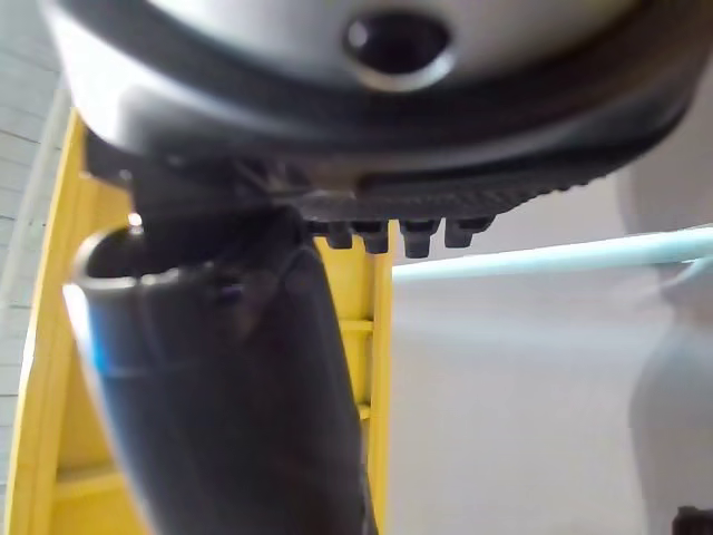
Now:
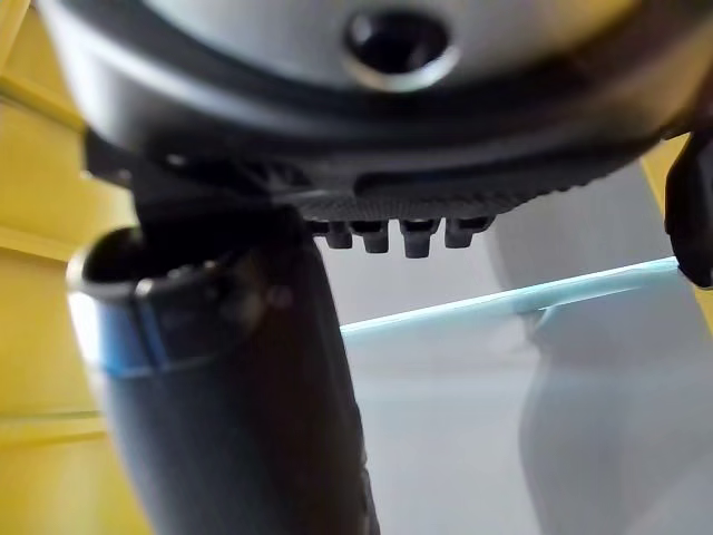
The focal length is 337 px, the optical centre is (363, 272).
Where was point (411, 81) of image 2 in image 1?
moved
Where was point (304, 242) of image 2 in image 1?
on the gripper
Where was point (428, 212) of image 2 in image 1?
on the gripper
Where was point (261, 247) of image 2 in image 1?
on the gripper
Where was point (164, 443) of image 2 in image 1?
on the gripper
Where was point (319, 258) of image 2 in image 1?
on the gripper
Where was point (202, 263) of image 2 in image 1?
on the gripper
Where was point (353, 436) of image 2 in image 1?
on the gripper
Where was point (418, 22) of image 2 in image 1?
on the gripper
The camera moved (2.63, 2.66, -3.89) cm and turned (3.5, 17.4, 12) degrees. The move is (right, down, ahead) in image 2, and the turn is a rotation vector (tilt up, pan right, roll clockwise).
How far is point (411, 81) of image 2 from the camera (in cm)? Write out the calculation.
Match in image 1: it moved, so can't triangulate
Depth ≈ 5.2 cm
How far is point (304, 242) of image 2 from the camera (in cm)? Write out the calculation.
Match in image 1: it moves with the camera, so can't triangulate
Depth ≈ 6.1 cm
